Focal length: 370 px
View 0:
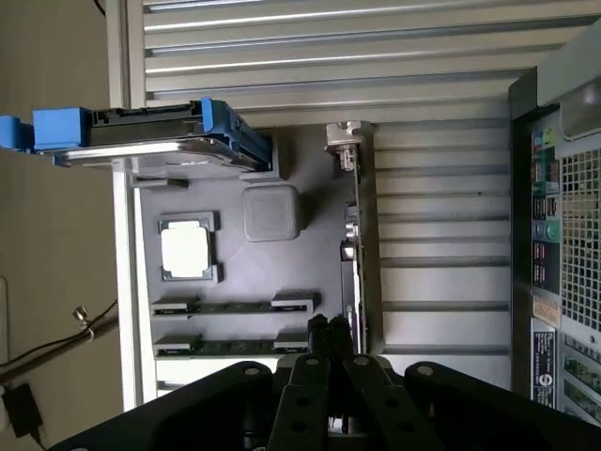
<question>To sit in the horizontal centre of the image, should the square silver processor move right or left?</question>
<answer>Right</answer>
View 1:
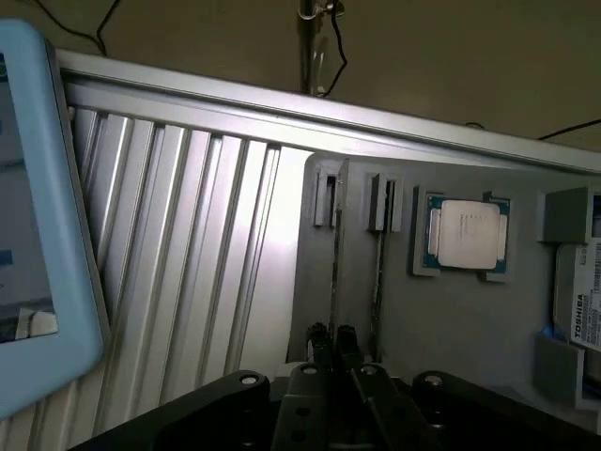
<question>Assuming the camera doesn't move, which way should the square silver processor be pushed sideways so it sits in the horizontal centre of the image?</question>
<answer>Left</answer>
